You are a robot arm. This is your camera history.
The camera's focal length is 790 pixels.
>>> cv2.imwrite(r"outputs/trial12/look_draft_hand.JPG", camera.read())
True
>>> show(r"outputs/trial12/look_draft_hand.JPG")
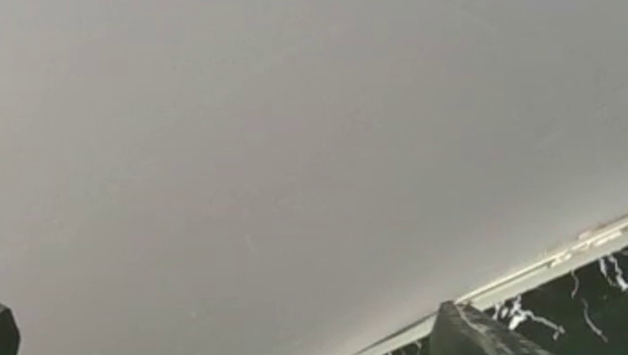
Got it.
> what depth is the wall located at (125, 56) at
62.7 cm
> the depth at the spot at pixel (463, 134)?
70.2 cm
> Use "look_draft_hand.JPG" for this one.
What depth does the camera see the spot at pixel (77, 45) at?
61.6 cm
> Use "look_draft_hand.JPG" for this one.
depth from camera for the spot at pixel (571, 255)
76.1 cm
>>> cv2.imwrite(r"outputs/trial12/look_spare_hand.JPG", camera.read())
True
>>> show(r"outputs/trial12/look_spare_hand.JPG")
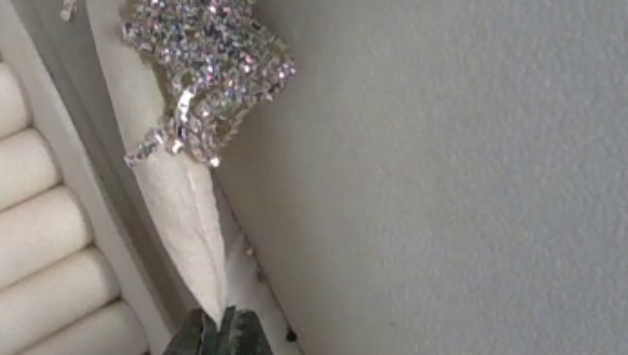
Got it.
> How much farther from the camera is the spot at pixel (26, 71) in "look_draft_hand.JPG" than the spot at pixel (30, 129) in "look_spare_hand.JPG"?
46.5 cm
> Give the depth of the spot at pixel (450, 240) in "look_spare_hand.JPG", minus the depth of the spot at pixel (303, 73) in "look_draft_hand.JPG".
-53.2 cm
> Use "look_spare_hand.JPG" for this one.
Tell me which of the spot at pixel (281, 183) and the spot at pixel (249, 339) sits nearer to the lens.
The spot at pixel (249, 339)
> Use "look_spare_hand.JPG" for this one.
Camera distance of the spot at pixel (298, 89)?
13.2 cm
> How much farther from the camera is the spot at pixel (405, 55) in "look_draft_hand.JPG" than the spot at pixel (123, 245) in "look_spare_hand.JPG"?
49.7 cm
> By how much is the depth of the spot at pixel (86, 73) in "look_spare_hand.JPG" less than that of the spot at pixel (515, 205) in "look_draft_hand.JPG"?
58.7 cm
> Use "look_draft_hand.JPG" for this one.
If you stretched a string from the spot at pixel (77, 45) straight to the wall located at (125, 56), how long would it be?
3.9 cm
